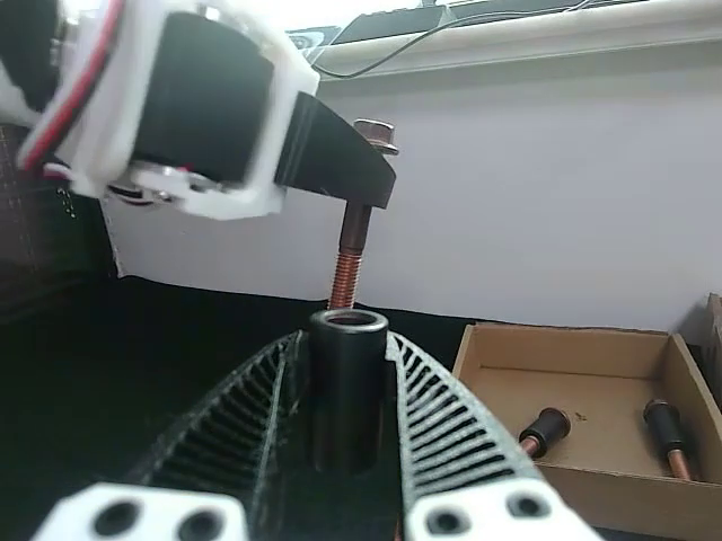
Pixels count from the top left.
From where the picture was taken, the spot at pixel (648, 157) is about 40.1 cm away.
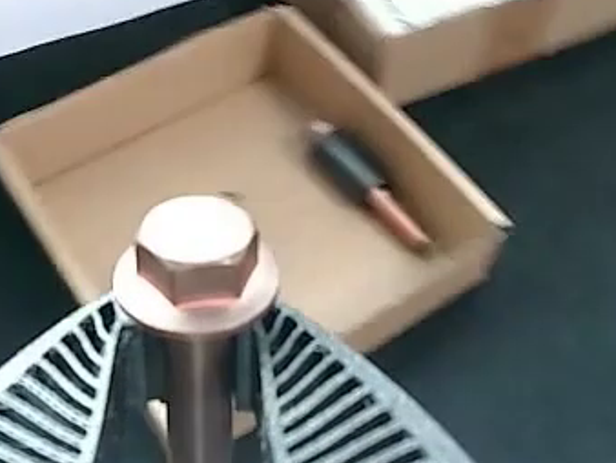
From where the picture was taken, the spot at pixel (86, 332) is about 10.9 cm away.
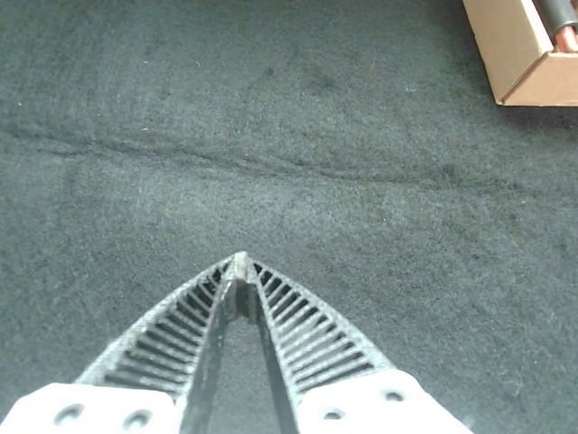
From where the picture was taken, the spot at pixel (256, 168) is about 19.2 cm away.
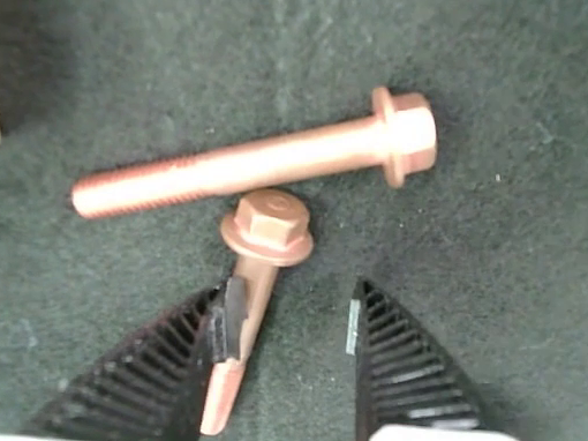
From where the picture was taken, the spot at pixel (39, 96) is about 10.8 cm away.
